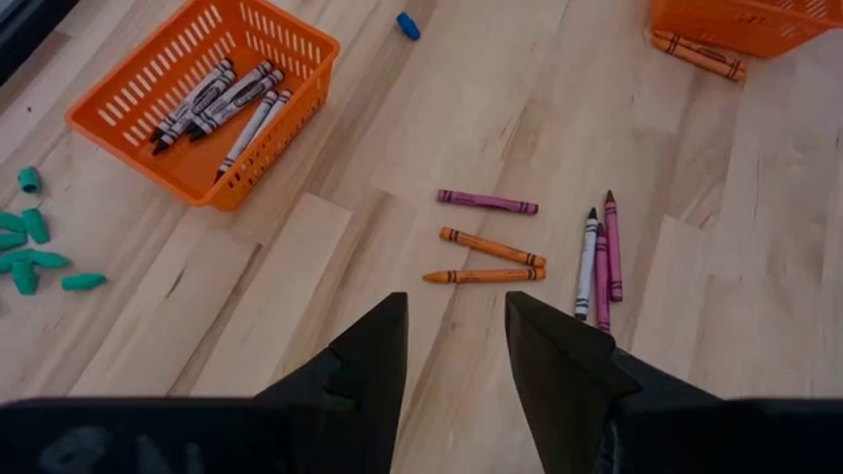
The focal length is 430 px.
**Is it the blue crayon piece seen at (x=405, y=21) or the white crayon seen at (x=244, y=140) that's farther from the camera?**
the blue crayon piece

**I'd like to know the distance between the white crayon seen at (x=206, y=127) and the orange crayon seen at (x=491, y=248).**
23.7 cm

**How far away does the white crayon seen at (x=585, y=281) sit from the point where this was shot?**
32.1 cm

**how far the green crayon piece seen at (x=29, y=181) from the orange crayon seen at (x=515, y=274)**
35.7 cm

